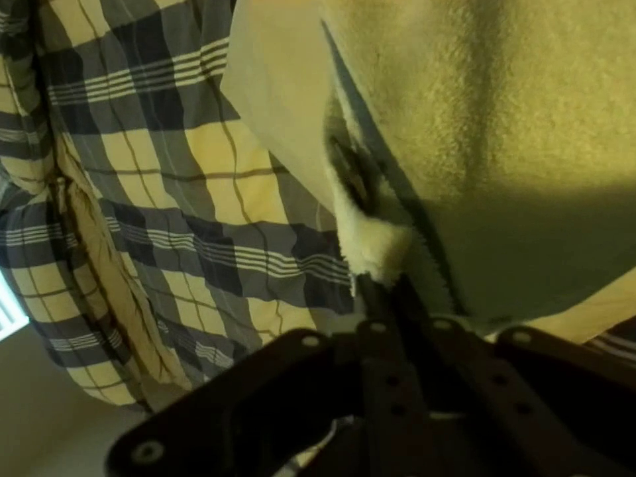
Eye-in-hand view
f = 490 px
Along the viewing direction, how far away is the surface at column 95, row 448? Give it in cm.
roughly 201.4 cm
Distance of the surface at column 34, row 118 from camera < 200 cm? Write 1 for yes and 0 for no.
1
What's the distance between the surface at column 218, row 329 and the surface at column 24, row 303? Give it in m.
roughly 0.661 m
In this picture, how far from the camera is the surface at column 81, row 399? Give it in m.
roughly 2.089 m
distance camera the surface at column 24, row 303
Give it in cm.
roughly 132.6 cm
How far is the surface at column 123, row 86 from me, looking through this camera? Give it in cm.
roughly 78.4 cm
